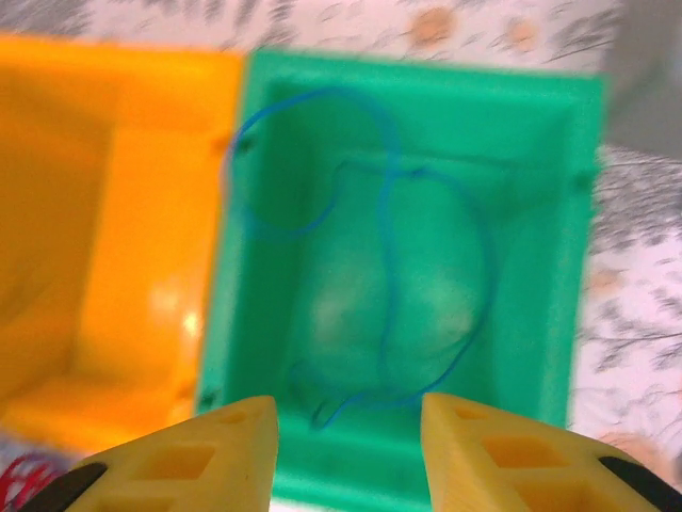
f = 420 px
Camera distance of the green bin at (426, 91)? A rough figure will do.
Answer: 14 cm
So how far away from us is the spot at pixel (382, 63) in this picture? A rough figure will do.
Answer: 14 cm
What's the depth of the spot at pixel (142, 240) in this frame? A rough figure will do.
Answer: 23 cm
